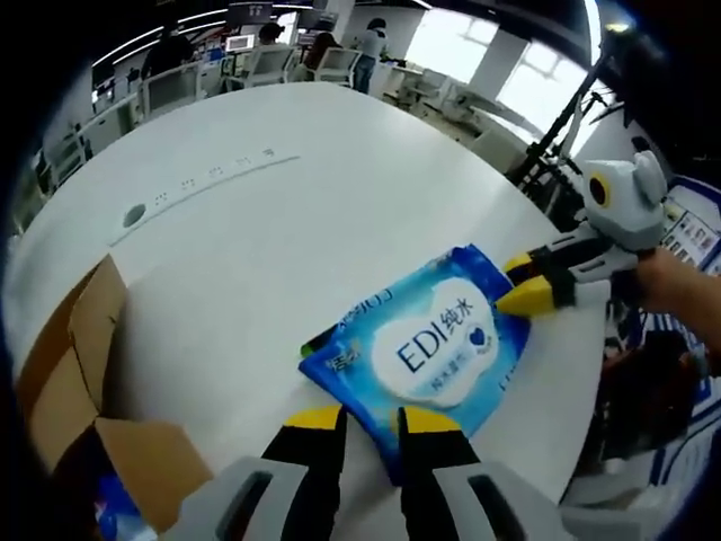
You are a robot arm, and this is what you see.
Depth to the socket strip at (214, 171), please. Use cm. ~23.8 cm
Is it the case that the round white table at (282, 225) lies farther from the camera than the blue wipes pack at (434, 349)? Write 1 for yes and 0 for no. 1
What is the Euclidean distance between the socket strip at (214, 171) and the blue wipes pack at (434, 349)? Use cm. ~33.8 cm
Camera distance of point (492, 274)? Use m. ~0.192 m
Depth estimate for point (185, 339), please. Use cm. ~14.2 cm
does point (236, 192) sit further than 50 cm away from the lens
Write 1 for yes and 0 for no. 0
